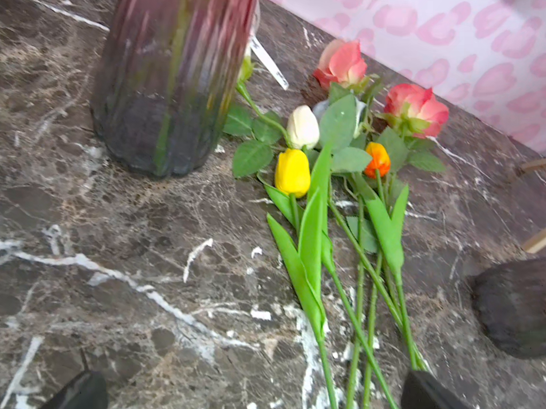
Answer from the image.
Is the pointing axis of your fingers within 3 cm of the yellow tulip at (291, 178)? (Y/N) Answer: N
What's the remaining forward stroke to the orange tulip at (380, 164)? Give it in cm. Number only. Answer: 29
To grab the orange tulip at (380, 164), do I steer left or right? Answer: right
